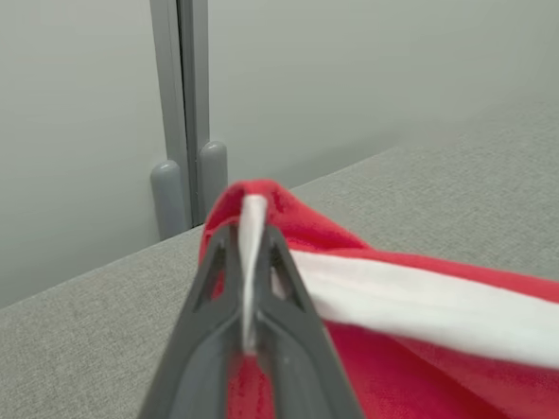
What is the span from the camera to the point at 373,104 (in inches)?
29.05

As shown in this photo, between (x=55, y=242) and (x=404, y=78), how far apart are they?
22.10 inches

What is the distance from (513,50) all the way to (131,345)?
2.916ft

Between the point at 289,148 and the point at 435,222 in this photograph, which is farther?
the point at 289,148

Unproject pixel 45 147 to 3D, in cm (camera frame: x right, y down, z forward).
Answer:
(-23.4, -6.1, 45.2)

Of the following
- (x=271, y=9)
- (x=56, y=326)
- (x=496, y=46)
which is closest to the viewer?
(x=56, y=326)

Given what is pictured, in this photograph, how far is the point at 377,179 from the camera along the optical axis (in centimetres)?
39.0

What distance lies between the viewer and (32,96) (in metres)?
0.415

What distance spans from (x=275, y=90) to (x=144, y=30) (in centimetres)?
20.7

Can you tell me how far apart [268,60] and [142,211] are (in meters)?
0.247

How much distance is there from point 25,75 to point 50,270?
0.810 feet

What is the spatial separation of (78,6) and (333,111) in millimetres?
400

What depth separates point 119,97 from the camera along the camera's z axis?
47.2 centimetres

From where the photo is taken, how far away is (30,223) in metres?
0.495

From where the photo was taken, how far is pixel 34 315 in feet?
0.883

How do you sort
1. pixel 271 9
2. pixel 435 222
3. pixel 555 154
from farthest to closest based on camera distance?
pixel 271 9 → pixel 555 154 → pixel 435 222

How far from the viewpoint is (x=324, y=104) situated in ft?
2.212

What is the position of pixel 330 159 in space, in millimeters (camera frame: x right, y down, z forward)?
(81, -79, 757)

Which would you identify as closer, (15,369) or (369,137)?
(15,369)

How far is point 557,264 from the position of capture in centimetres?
31.7

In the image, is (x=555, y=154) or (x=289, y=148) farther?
(x=289, y=148)

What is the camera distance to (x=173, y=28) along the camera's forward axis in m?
0.468

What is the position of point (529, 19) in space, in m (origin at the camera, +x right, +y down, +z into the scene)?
(0.452, -0.344, 0.837)
